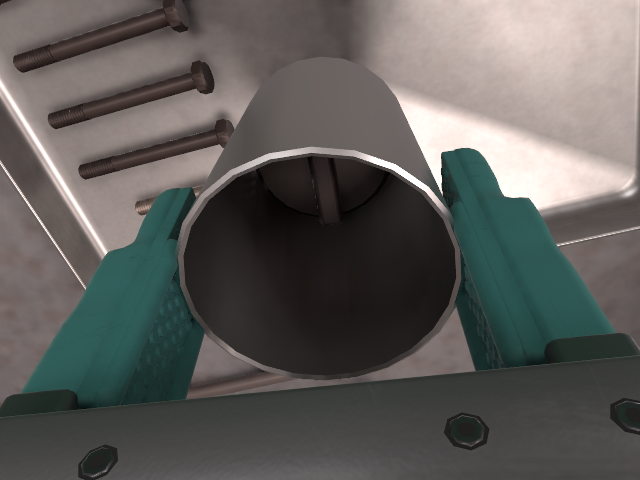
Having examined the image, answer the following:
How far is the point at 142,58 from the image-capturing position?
0.797 feet

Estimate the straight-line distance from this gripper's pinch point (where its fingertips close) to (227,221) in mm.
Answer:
30

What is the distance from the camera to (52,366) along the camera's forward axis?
9.4 cm

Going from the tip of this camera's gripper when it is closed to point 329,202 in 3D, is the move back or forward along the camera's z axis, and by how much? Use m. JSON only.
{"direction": "forward", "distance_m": 0.025}

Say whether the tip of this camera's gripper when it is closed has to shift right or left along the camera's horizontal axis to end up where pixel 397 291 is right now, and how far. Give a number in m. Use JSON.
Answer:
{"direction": "right", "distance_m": 0.022}

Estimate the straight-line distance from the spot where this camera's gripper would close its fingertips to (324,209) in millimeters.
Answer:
26

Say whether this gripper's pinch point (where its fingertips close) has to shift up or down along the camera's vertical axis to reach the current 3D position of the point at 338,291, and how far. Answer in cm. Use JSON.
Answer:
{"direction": "down", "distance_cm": 2.4}

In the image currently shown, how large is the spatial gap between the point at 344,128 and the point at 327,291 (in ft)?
0.218

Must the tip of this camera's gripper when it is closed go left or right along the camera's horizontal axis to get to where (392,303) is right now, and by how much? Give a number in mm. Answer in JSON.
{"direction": "right", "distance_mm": 20}

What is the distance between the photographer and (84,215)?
0.949 feet

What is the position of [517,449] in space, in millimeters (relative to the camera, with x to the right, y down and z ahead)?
(21, 22, 56)

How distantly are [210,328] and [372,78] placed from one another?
0.095m

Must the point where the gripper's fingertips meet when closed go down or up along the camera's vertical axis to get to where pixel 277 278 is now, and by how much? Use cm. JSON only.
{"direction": "down", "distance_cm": 2.0}

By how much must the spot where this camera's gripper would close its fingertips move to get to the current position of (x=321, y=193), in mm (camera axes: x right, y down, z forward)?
(0, -7, 23)

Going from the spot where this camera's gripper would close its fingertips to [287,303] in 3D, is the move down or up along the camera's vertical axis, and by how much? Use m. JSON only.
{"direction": "down", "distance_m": 0.027}

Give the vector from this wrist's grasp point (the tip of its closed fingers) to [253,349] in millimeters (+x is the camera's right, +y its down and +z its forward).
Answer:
(-18, 37, -10)

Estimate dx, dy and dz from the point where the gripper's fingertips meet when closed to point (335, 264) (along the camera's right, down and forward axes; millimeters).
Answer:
(5, 16, 28)

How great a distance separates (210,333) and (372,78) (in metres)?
0.096

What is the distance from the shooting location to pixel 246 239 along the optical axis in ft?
0.564

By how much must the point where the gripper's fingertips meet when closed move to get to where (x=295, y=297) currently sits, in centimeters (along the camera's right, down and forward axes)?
(-0.8, 2.6, 1.3)
